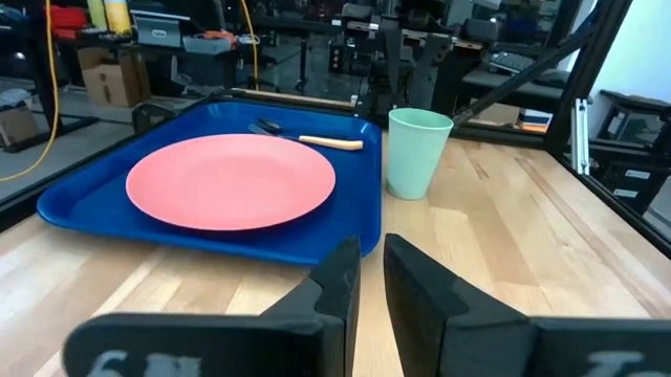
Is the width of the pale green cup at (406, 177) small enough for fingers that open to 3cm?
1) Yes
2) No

2)

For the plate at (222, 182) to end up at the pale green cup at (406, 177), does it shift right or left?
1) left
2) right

2)

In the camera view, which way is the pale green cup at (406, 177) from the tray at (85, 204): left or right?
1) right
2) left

1)

